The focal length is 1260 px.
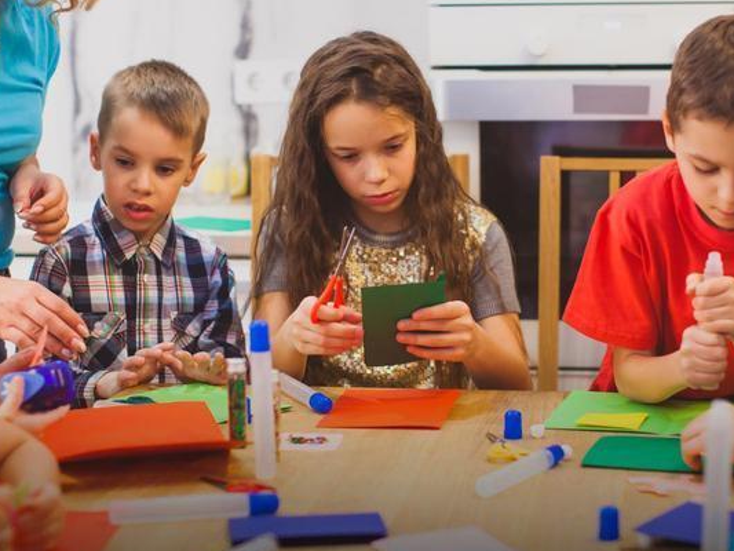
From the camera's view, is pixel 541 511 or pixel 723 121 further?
pixel 723 121

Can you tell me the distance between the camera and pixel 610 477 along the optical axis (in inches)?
49.7

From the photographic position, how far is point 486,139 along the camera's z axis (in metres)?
2.55

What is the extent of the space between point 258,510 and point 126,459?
22 cm

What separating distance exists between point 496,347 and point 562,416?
0.29 metres

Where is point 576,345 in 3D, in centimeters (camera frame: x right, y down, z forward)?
(43, 14, 259)

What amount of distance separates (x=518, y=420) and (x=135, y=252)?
2.53 feet

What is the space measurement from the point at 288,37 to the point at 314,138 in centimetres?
135

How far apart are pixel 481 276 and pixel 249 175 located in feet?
4.37

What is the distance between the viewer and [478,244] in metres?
1.92

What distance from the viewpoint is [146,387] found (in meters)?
1.67

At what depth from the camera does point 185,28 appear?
320 cm

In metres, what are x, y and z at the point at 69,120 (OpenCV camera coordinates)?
(-0.77, -0.40, 3.25)

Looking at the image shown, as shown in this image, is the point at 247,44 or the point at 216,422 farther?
the point at 247,44

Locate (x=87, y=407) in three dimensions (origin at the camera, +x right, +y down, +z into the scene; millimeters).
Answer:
(-363, 171, 1640)

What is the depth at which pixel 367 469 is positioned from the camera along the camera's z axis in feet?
4.26

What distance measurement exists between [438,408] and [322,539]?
0.44 meters

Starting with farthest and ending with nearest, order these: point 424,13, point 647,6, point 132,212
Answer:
point 424,13 > point 647,6 > point 132,212

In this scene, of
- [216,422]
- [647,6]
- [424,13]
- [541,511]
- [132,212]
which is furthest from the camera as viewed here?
[424,13]

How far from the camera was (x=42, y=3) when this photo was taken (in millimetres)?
1851

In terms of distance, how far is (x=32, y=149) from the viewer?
1.88m

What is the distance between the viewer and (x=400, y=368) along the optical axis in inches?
74.3
